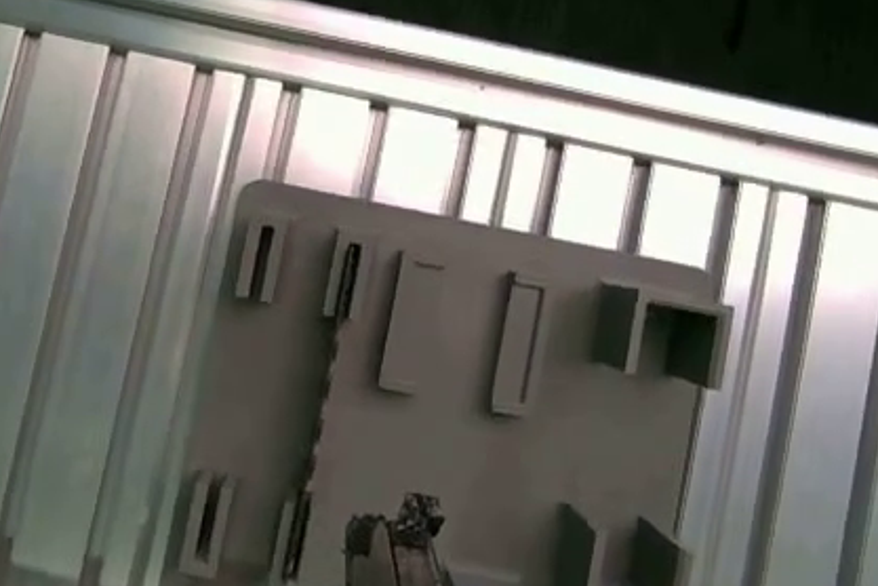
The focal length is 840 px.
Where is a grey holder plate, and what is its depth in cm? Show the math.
Position in the image: (512, 376)
Opposite edges: (200, 388), (682, 479)
Span in pixels = √((682 − 200)² + (479 − 388)²) = 491 px
Real span ≈ 20.9 cm
Distance from the camera = focal length × real span ÷ span in pixels = 840 × 20.9 ÷ 491 = 35.8 cm
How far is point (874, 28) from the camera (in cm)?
121.1
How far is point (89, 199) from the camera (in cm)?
36.7
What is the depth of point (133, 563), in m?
0.354
